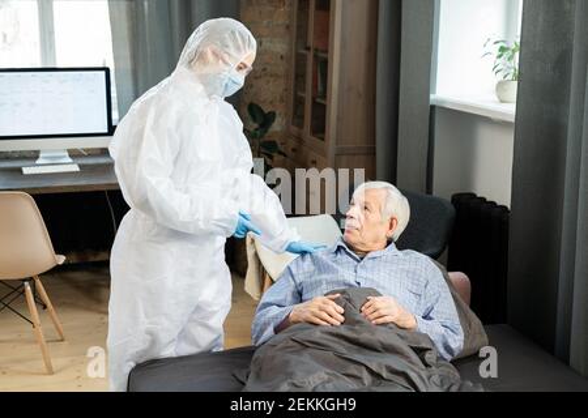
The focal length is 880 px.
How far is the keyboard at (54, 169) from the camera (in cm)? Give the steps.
Edges: (21, 170), (79, 167)
Actual span ≈ 26.7 cm
Apparent span = √((79 - 21)² + (170 - 167)²) = 58 px
Distance from the camera = focal length · actual span / apparent span = 880 · 26.7 / 58 = 405.1 cm
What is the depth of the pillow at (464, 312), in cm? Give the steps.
Edges: (435, 260), (457, 359)
Actual span ≈ 28.7 cm
Apparent span = √((457 - 435)² + (359 - 260)²) = 101 px
Distance from the camera = focal length · actual span / apparent span = 880 · 28.7 / 101 = 250.1 cm
